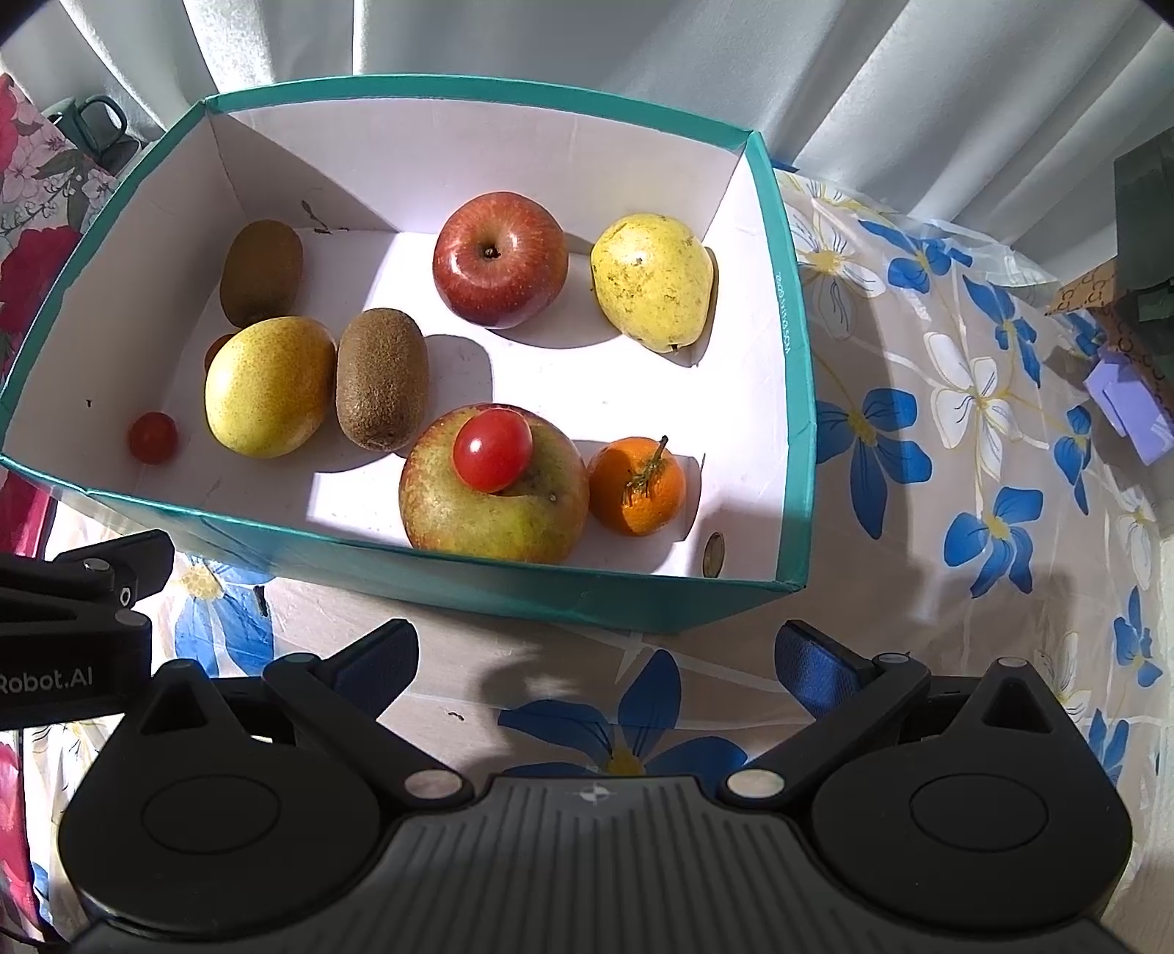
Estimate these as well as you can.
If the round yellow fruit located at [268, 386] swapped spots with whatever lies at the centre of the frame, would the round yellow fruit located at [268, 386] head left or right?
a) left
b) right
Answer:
b
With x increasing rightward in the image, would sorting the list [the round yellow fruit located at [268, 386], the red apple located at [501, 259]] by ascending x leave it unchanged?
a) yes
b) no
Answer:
a
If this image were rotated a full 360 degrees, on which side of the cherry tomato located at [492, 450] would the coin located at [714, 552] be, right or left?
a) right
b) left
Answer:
a
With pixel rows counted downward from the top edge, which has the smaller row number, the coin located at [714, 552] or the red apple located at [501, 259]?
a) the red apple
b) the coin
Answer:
a
